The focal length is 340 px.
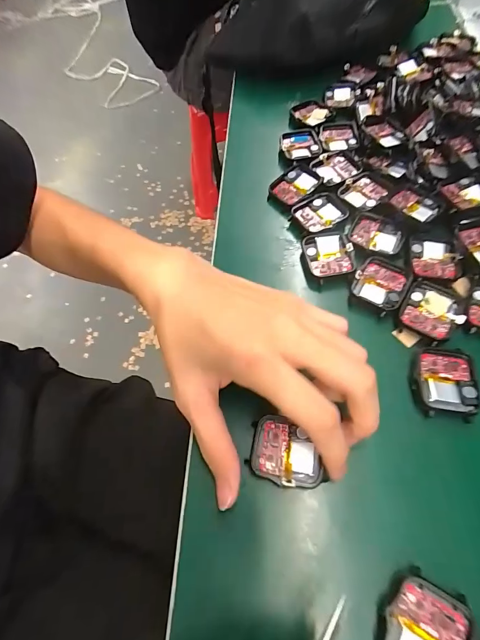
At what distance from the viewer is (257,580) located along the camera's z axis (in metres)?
0.191

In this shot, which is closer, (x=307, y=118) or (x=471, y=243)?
(x=471, y=243)

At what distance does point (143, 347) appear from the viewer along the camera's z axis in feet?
3.521

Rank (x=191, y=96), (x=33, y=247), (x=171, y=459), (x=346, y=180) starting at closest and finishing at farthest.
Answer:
1. (x=346, y=180)
2. (x=33, y=247)
3. (x=171, y=459)
4. (x=191, y=96)

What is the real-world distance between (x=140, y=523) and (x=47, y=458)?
0.392 ft

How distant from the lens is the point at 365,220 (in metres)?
0.285

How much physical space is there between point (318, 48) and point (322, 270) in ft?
0.928

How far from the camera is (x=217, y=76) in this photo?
0.784 meters

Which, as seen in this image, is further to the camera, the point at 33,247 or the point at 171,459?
the point at 171,459

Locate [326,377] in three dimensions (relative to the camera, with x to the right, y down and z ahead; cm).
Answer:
(4.6, 3.0, 17.8)

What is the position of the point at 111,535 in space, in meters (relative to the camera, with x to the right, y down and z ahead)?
(-0.129, 0.216, 0.337)

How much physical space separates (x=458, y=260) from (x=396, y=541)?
0.201 m

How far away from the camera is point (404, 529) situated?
0.197 meters

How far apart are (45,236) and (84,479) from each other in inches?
9.86

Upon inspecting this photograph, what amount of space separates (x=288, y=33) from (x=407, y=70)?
5.45 inches

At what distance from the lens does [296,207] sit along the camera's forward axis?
29.8 cm

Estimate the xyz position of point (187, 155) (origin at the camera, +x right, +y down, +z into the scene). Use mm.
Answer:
(-235, -734, 1495)

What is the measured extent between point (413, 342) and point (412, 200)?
126 millimetres

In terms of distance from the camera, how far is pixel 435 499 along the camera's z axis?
20.2cm

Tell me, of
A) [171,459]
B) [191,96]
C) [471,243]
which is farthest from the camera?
[191,96]

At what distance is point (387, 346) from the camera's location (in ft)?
0.785

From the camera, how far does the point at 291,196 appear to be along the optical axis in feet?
1.004
